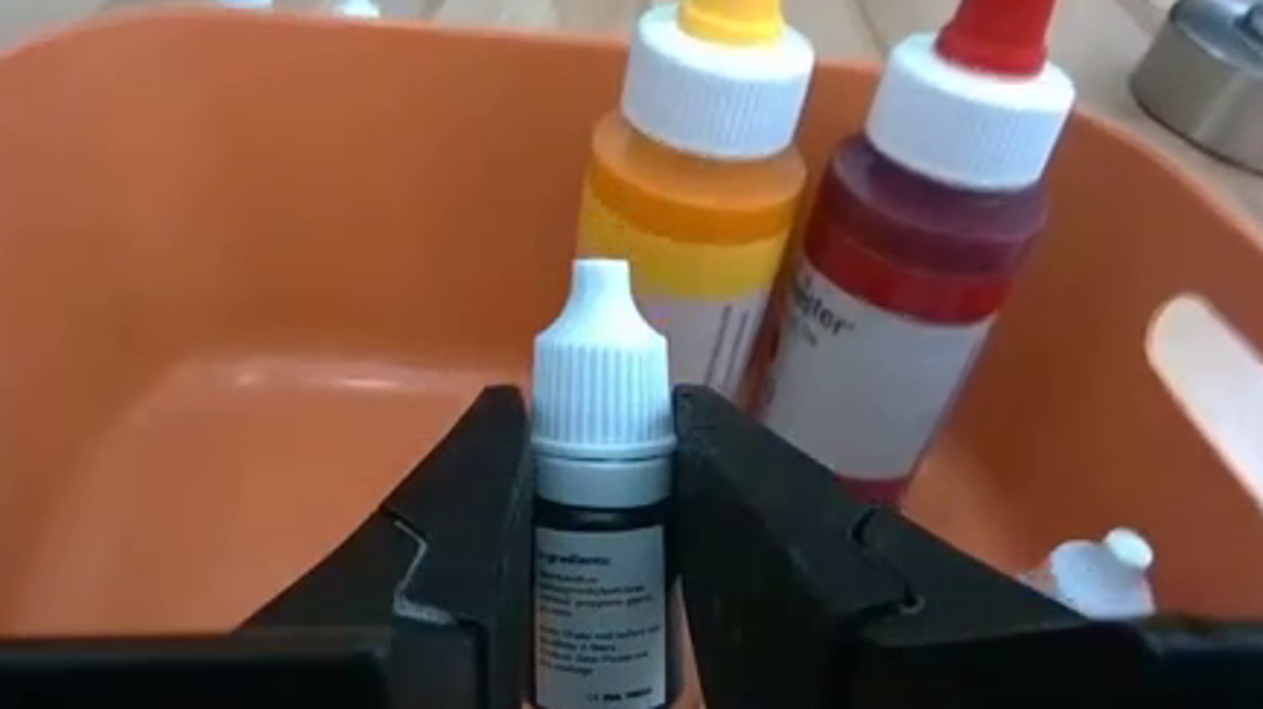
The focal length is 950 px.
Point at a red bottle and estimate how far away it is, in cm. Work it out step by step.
Pixel: (929, 196)
Endpoints: (858, 138), (1037, 229)
Size in the image = sqrt((1037 - 858)^2 + (229 - 138)^2) = 201 px
True size: about 3.0 cm
Distance = focal length * true size / size in the image = 950 * 3.0 / 201 = 14.2 cm
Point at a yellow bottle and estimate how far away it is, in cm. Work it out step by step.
Pixel: (695, 164)
Endpoints: (626, 83), (792, 137)
Size in the image = sqrt((792 - 626)^2 + (137 - 83)^2) = 175 px
True size: about 2.6 cm
Distance = focal length * true size / size in the image = 950 * 2.6 / 175 = 14.1 cm
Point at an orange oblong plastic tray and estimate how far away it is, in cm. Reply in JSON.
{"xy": [80, 374], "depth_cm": 17.8}
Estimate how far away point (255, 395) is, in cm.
20.4
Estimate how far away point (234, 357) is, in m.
0.206
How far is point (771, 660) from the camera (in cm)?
7.6
